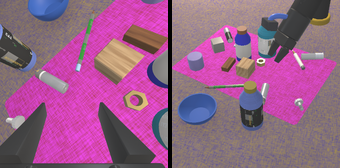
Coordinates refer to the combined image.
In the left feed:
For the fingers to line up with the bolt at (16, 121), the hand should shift 4 in left.
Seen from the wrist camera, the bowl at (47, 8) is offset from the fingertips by 3 in left.
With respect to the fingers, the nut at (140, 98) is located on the right.
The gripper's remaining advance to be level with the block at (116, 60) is 2 in.
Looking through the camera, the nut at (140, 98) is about 5 in away.
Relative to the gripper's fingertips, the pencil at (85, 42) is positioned 1 in right, 2 in up and 5 in forward.
